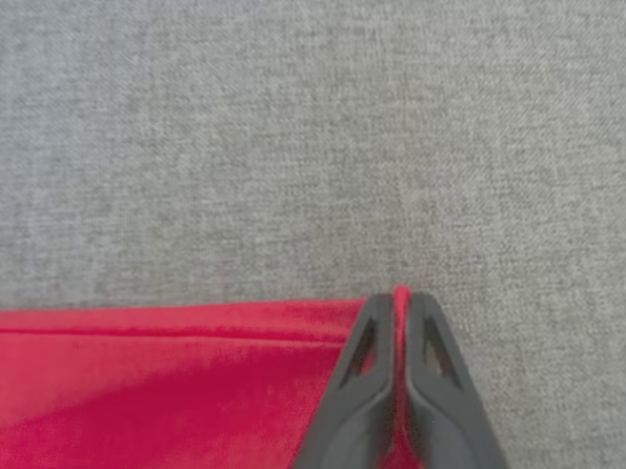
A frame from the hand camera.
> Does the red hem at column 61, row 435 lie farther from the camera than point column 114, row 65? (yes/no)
No.
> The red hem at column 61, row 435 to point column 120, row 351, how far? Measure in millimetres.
17 mm.
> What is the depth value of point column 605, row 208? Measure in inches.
4.0 in.
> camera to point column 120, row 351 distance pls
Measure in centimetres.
10.3 cm.
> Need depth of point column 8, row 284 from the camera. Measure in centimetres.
11.3 cm.
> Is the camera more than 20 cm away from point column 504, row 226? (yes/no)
No.
